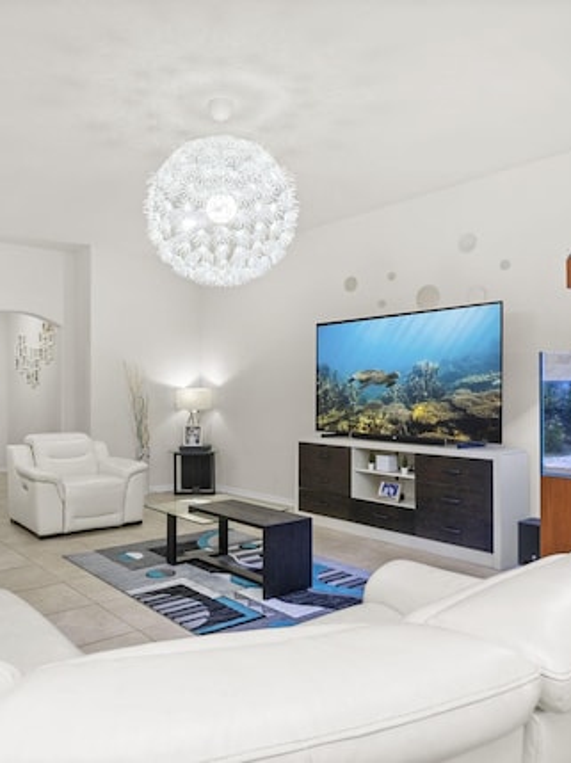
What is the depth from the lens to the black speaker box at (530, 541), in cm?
408.6
